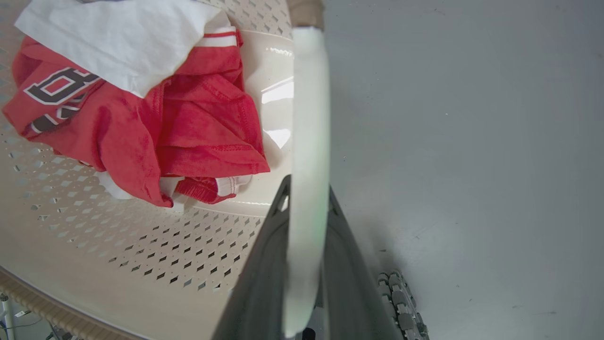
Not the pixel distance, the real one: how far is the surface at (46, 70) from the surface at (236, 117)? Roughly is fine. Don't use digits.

one hundred fifty-seven millimetres

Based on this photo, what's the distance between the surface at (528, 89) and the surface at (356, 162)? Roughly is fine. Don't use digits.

three hundred sixteen millimetres

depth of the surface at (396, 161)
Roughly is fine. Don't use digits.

four hundred fifty-seven millimetres

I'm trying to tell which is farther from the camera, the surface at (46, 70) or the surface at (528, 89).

the surface at (528, 89)

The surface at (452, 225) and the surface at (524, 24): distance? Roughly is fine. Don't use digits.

three hundred seventy-one millimetres

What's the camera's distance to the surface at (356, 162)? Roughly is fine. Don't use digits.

four hundred seventy-five millimetres

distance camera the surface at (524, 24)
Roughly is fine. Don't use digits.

three hundred sixty-three millimetres

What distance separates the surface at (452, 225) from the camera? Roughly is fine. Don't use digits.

four hundred fifty-three millimetres

